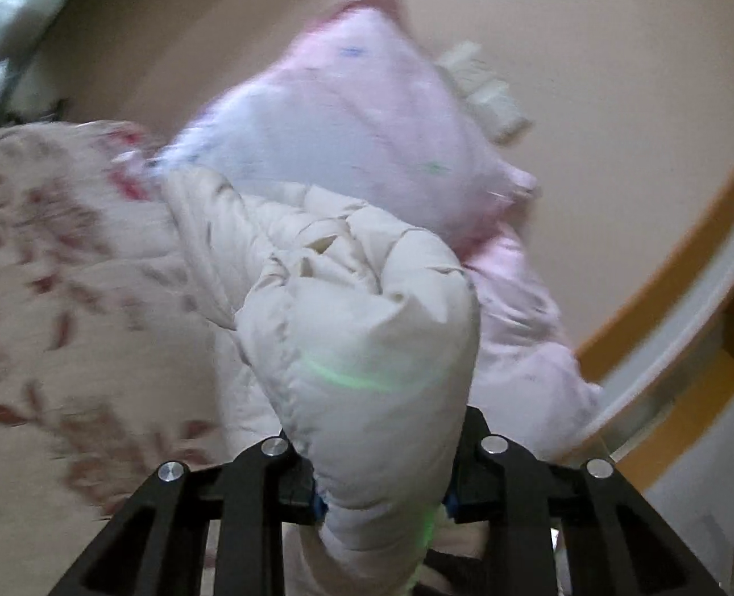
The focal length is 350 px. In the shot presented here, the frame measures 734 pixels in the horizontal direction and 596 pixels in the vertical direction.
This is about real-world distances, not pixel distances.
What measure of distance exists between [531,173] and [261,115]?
466mm

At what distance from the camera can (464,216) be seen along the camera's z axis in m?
0.477

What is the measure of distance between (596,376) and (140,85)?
3.908 feet

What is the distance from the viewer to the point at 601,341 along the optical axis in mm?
706

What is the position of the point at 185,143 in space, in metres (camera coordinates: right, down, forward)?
(-0.231, -0.192, 0.367)

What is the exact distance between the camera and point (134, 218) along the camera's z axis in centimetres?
30.0

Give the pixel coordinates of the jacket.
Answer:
(365, 332)

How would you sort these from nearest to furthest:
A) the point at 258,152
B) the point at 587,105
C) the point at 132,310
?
the point at 132,310, the point at 258,152, the point at 587,105

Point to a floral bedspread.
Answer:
(30, 286)

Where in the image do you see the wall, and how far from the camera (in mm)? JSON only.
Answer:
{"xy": [587, 36], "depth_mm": 436}

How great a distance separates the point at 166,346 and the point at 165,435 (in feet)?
0.264

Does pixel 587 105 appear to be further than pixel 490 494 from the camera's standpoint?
Yes

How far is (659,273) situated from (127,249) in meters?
1.039

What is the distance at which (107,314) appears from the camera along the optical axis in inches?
8.11

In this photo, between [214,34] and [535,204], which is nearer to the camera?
[214,34]

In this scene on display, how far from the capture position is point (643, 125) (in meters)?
0.511

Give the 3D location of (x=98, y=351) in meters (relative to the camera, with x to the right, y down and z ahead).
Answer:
(-0.180, 0.037, 0.181)

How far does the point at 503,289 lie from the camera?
52.4cm

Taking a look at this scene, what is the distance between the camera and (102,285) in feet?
0.709

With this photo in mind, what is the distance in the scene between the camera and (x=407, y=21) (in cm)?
44.3
